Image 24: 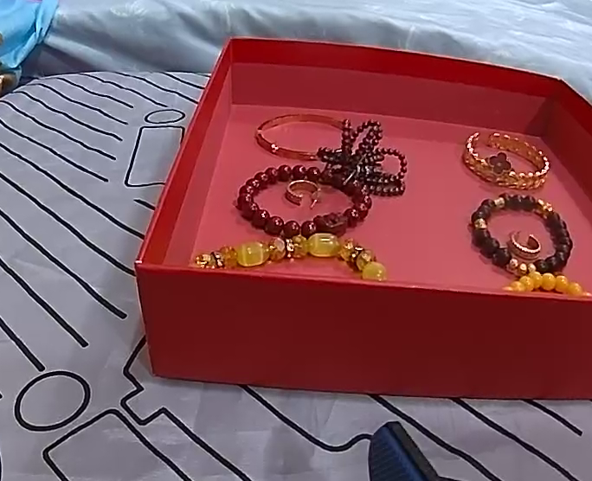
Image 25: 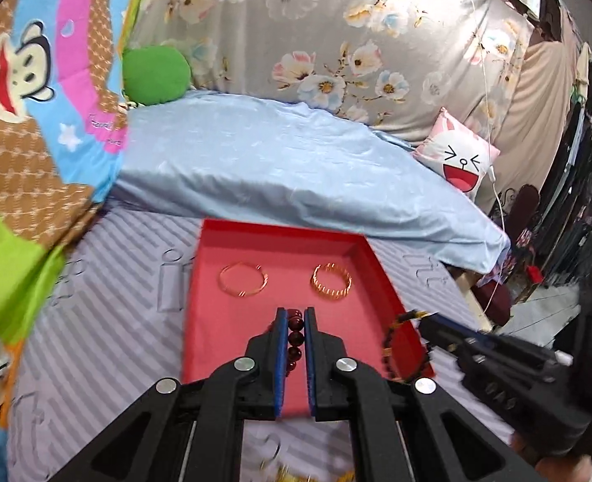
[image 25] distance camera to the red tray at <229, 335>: 25.4 cm
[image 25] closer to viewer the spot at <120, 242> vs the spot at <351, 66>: the spot at <120, 242>
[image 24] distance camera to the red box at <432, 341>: 15.4 cm
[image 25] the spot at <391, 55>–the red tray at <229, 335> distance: 127.3 cm
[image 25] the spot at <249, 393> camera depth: 6.4 cm
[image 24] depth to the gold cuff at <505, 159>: 29.1 cm
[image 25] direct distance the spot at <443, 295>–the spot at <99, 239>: 57.5 cm
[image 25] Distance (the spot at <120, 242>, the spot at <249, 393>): 34.4 cm
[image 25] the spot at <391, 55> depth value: 90.3 cm
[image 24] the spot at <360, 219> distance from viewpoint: 25.5 cm
